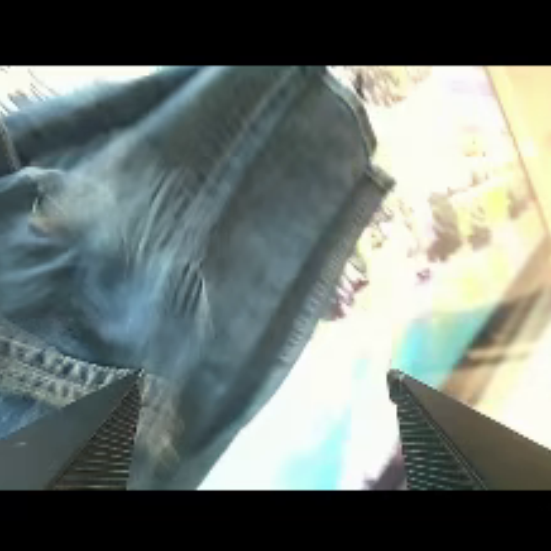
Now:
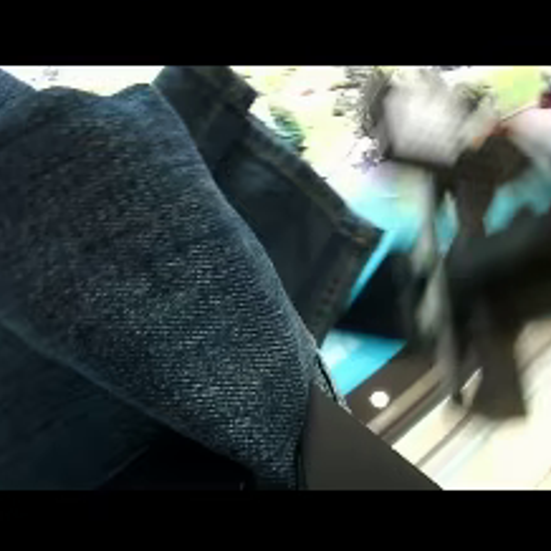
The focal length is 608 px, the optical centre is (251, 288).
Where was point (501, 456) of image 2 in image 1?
out of view
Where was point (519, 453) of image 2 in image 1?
out of view
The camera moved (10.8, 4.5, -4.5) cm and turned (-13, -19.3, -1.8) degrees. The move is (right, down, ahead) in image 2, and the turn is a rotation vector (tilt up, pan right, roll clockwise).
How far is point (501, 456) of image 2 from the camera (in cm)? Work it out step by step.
Same point in image 1: out of view, so can't triangulate
Depth: about 52.3 cm
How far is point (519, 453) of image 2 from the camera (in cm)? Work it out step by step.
Same point in image 1: out of view, so can't triangulate
Depth: about 53.1 cm
